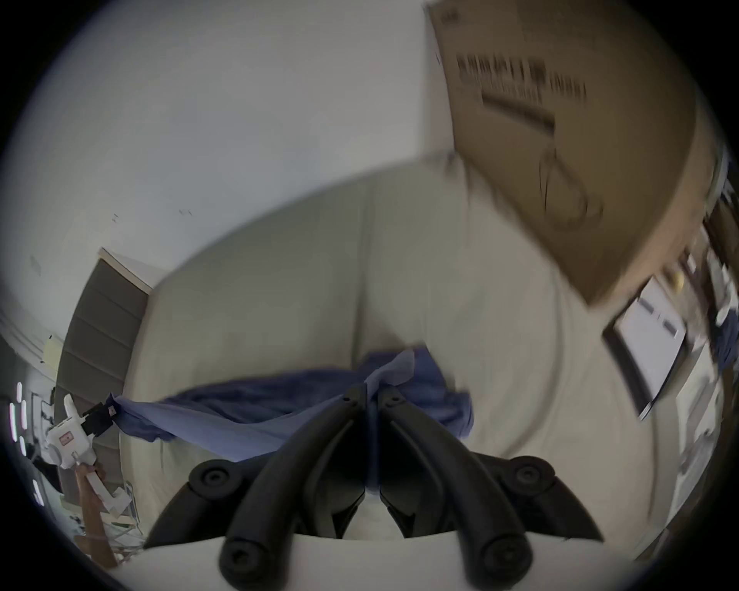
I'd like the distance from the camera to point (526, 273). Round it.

11 inches

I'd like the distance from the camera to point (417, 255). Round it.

13 inches

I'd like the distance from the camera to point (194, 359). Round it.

15 inches

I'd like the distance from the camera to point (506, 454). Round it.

7 inches

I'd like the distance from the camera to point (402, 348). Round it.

11 inches

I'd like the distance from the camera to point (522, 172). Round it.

11 inches

